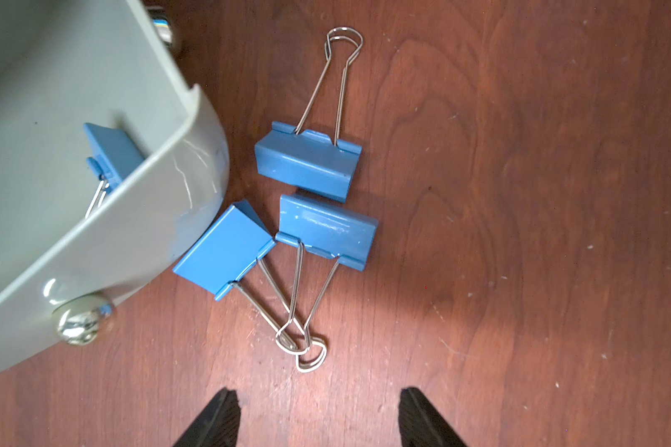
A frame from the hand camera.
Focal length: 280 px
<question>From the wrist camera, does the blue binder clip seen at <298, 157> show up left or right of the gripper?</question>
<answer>Left.</answer>
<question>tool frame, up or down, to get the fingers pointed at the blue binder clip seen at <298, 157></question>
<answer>Up.</answer>
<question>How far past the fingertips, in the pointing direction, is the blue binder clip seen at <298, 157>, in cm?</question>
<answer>Approx. 8.3 centimetres.</answer>
